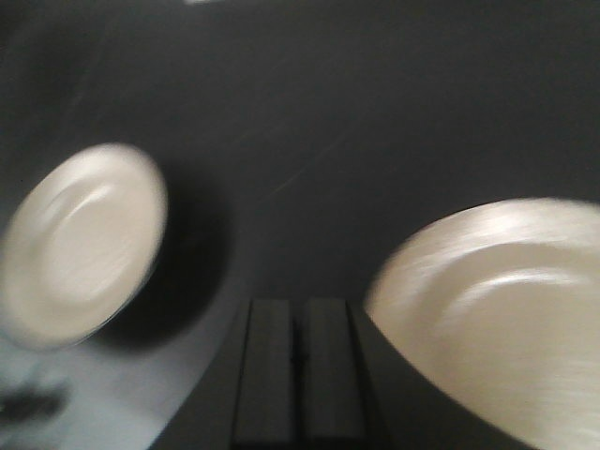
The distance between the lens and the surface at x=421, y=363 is 12.3 inches.
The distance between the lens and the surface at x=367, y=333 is 3.9 inches.
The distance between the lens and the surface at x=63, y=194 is 20.8 inches.
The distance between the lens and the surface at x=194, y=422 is 2.8 inches.
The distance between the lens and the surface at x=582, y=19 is 16.4 inches.
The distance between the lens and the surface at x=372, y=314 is 12.8 inches.
